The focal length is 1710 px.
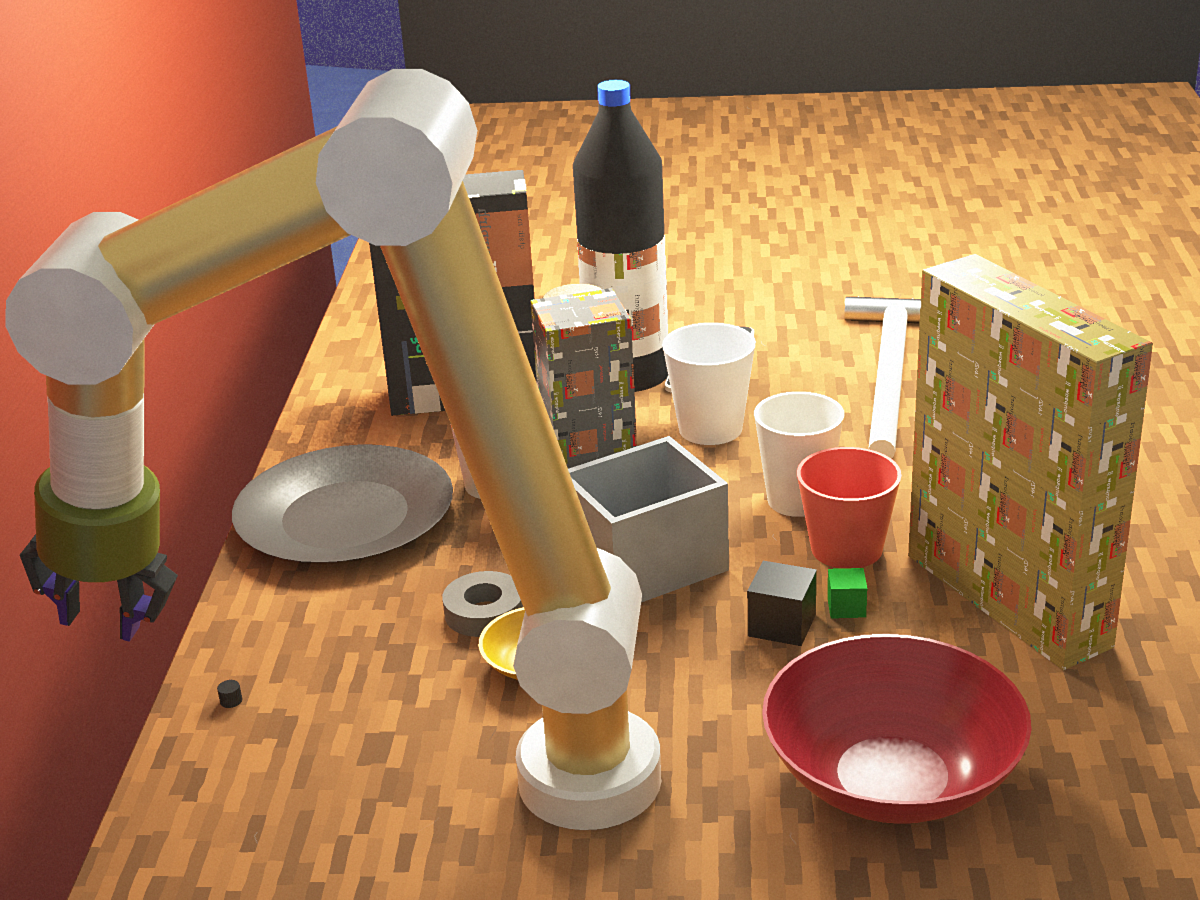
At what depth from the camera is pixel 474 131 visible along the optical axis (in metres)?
1.034

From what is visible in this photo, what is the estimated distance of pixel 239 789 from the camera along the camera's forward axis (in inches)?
49.45

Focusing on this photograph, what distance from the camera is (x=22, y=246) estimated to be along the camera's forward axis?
151.7 centimetres

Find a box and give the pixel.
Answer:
(1026, 454)

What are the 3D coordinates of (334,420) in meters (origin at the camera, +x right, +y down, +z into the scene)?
(-0.270, -0.030, 1.734)

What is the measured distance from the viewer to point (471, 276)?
1.021 meters

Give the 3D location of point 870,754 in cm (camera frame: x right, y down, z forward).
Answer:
(19.8, 22.3, 124.8)

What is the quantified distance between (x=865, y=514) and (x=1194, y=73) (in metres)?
1.376

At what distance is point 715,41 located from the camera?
8.187 feet

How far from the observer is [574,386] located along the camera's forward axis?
148.4 cm

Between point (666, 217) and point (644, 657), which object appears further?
point (666, 217)

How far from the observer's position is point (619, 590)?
45.75 inches

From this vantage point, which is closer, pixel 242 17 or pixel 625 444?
pixel 625 444

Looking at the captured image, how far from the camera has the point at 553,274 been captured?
2.016m

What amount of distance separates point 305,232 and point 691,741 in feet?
1.648

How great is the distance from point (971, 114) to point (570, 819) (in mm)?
1526

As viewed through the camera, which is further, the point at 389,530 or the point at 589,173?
the point at 589,173

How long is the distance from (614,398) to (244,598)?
364mm
